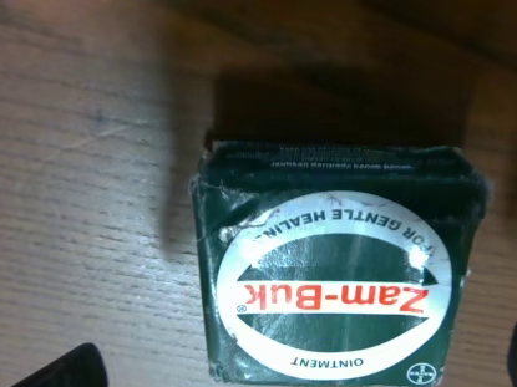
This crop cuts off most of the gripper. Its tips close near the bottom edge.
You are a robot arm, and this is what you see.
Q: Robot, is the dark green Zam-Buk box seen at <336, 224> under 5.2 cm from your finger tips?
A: Yes
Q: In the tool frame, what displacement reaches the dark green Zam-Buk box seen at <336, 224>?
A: 0.9 cm right, 3.4 cm up and 0.8 cm forward
